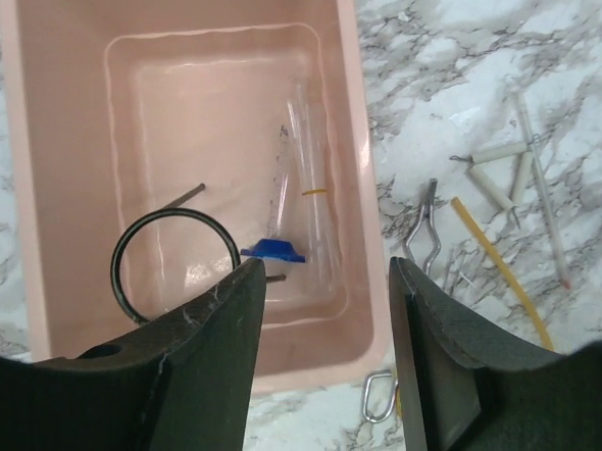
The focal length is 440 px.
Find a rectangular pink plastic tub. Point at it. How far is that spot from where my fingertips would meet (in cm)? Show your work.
Where the fingertips would meet: pixel (329, 267), depth ≈ 14.9 cm
Rectangular pink plastic tub: pixel (47, 165), depth ≈ 27.3 cm
Forward = object depth - fingertip depth = 27.3 - 14.9 = 12.4 cm
Right of the fingertips ≈ -18.2 cm
Down from the fingertips ≈ -4.7 cm
Total distance = sqrt(forward^2 + right^2 + down^2) = sqrt(12.4^2 + (-18.2)^2 + (-4.7)^2) = 22.5 cm
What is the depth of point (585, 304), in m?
0.442
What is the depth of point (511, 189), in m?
0.437
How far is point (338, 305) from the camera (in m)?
0.386
